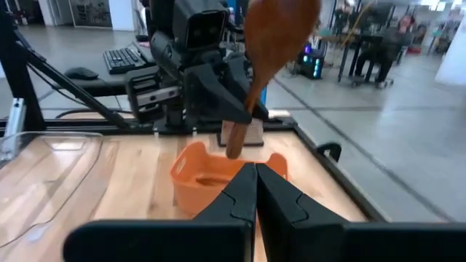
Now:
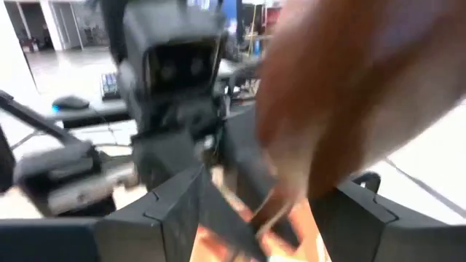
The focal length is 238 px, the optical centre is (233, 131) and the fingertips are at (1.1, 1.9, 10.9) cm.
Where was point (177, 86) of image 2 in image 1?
[201, 43]
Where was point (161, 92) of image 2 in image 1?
[192, 47]
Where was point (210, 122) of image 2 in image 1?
[219, 63]
